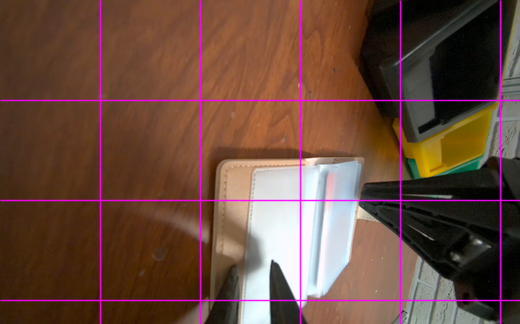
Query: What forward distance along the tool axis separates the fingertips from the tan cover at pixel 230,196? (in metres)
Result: 0.012 m
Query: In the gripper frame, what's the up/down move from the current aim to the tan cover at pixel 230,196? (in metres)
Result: Up: 0.037 m
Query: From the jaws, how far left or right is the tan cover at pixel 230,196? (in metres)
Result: Left: 0.011 m
